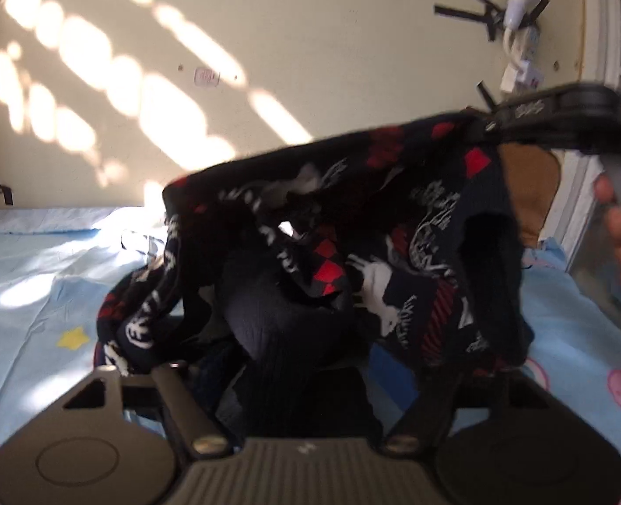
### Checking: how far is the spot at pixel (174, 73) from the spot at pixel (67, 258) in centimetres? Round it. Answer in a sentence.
The straight-line distance between the spot at pixel (174, 73) and the spot at pixel (67, 258) is 26 centimeters.

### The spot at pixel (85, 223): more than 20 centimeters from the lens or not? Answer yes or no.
Yes

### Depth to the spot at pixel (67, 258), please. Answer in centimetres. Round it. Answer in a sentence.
From where the picture was taken, the spot at pixel (67, 258) is about 29 centimeters away.

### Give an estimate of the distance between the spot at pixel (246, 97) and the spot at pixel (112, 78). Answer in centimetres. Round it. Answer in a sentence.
The vector from the spot at pixel (246, 97) to the spot at pixel (112, 78) has a length of 19 centimeters.

